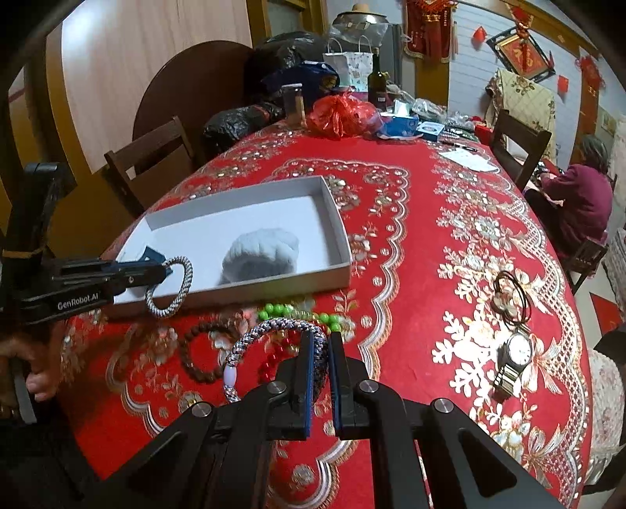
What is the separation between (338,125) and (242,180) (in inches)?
14.02

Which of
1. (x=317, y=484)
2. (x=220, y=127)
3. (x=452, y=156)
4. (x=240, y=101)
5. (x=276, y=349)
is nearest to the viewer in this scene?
(x=317, y=484)

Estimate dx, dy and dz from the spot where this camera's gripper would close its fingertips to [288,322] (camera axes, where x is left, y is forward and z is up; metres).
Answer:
(0.015, 0.001, 0.012)

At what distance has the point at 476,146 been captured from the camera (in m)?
0.608

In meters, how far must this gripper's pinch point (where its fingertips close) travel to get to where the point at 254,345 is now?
0.106

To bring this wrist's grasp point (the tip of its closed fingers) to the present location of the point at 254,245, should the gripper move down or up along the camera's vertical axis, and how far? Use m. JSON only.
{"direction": "up", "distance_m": 0.067}

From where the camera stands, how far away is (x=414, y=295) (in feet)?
0.774

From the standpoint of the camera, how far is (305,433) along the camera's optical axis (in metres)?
0.060

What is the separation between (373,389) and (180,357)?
0.213m

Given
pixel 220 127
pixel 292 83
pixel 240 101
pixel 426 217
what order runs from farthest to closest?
pixel 240 101
pixel 220 127
pixel 292 83
pixel 426 217

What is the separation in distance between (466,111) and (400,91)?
6.345ft

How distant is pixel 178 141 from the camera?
81.2 cm

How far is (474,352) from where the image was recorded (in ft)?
0.601

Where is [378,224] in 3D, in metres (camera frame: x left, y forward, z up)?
(-0.089, 0.322, 0.074)

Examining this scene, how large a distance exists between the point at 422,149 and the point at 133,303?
716 mm

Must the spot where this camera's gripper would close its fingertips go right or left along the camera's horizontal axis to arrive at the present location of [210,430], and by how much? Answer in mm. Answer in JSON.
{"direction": "left", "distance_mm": 31}

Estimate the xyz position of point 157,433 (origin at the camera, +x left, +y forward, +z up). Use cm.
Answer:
(14.5, 15.3, -14.4)

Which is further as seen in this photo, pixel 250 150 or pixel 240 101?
pixel 240 101

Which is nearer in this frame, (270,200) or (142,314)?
(142,314)

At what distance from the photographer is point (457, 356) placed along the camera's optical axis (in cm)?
18.5

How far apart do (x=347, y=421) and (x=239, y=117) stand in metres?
1.102

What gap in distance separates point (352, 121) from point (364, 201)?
422 millimetres

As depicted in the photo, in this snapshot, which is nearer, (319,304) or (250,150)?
(319,304)

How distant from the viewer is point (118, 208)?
2.143ft

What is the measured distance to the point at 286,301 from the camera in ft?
0.811

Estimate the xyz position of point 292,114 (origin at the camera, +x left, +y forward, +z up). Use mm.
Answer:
(82, 743, 603)

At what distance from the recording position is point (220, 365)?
20.3 cm
